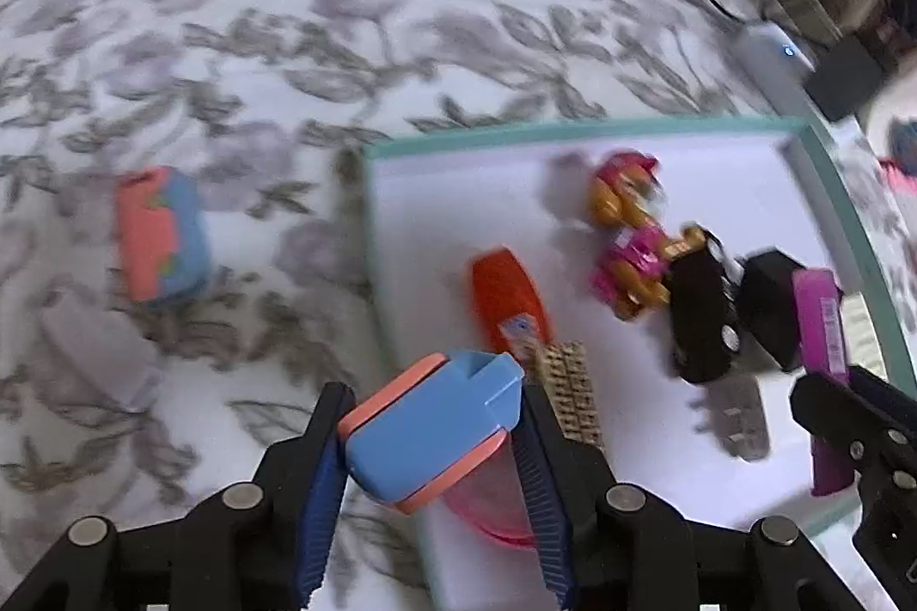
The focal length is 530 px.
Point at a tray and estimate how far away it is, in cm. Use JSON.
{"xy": [449, 198], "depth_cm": 26.3}
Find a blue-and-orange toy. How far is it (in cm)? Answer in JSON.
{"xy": [415, 438], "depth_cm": 9.4}
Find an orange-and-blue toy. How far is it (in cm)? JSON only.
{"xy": [162, 240], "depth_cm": 22.5}
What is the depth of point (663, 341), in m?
0.238
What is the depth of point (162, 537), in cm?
6.9
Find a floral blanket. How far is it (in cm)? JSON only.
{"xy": [253, 31], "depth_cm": 30.9}
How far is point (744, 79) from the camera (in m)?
0.329
